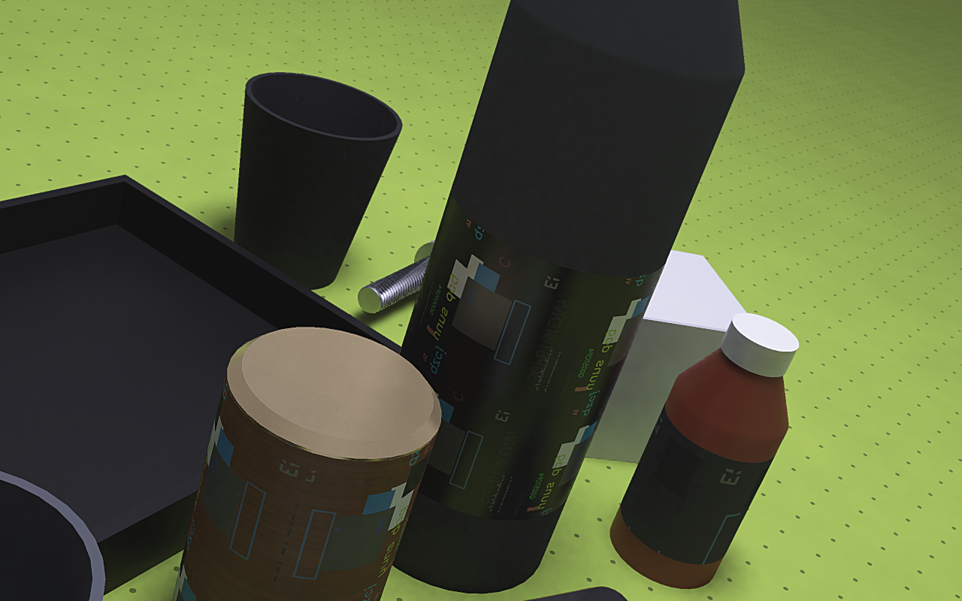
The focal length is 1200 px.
Can the hand, opened 1 inch, get around the bottle at <707, 457>? Return JSON. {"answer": false}
wondering how long the bottle at <707, 457> is
[inches] Return JSON. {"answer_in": 5.1}
I'm wondering how far the can at <308, 470> is from the cup at <308, 170>. [inches] Return JSON. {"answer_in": 11.2}
From the camera's point of view, which is nearer: the cup at <308, 170> or the can? Return JSON. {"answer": "can"}
